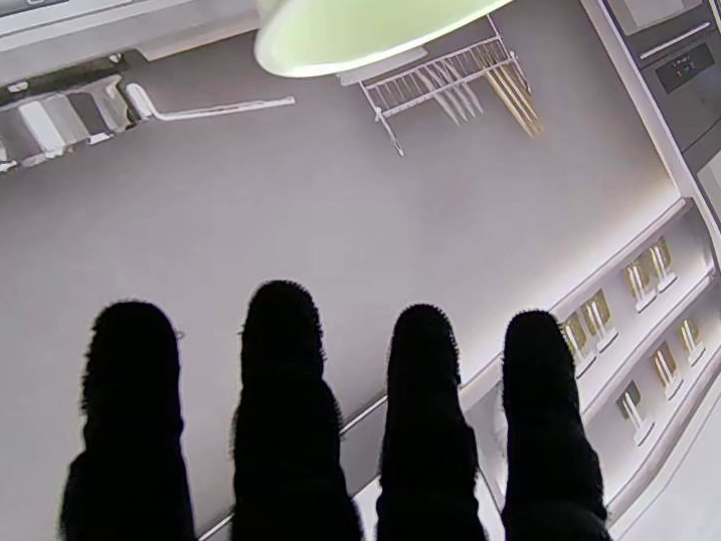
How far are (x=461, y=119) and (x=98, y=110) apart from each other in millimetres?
337

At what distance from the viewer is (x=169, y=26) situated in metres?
0.451

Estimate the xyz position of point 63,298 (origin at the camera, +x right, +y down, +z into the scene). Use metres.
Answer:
(-0.211, 0.020, 0.401)

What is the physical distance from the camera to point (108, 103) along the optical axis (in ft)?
1.400

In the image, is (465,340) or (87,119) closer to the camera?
(87,119)

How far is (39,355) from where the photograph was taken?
1.282 feet

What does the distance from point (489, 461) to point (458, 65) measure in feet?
1.319

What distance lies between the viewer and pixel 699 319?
0.749m

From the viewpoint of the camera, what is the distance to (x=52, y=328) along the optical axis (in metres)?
0.396

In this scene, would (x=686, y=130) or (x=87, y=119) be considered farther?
(x=686, y=130)

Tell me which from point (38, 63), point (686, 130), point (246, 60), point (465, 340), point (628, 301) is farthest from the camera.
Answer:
point (686, 130)

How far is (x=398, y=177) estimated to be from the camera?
20.58 inches

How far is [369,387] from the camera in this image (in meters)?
0.485

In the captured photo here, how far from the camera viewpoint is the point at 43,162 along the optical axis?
1.333ft

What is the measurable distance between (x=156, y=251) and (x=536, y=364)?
0.366 metres

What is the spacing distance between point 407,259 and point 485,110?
197 mm

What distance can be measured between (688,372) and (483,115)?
462 mm

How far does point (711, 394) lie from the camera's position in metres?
0.745

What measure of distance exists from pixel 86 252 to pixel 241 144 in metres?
0.147

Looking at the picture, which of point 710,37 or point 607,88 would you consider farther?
point 710,37

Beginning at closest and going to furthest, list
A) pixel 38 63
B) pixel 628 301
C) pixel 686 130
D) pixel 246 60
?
pixel 38 63 < pixel 246 60 < pixel 628 301 < pixel 686 130

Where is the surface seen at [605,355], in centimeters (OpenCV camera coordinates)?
(29.5, 10.2, 64.4)

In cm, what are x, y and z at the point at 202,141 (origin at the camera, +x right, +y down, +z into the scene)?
(-12.7, -10.5, 45.2)
